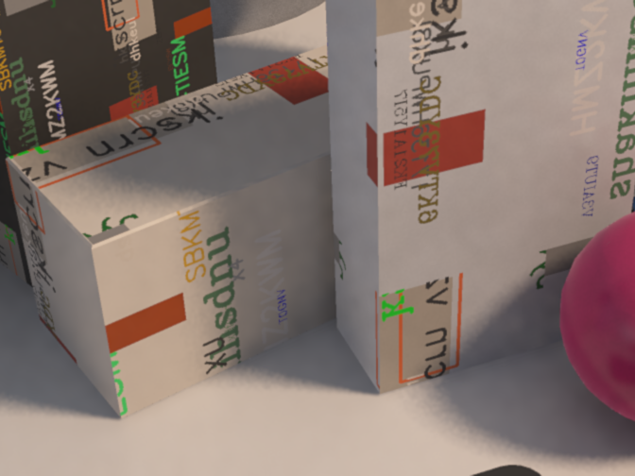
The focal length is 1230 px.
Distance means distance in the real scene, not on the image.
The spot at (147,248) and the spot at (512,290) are twelve centimetres apart.
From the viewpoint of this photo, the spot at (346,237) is forty-one centimetres away.
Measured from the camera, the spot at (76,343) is forty-two centimetres away.
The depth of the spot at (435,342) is forty-one centimetres.
